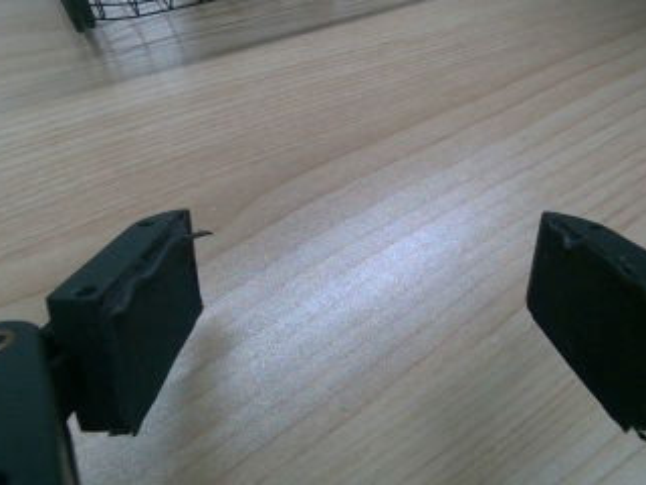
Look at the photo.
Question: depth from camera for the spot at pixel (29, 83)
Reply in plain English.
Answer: 16.0 cm or so.

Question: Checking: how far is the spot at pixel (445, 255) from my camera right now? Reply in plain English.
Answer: Estimated at 14.1 cm.

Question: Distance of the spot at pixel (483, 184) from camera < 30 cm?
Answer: yes

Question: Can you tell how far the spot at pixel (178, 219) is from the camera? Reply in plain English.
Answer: Maybe 9.6 cm.

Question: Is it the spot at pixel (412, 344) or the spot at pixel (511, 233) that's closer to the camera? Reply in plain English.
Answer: The nearer one is the spot at pixel (412, 344).

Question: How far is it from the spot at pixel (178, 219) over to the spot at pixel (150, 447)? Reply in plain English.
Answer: Best guess: 5.7 cm.

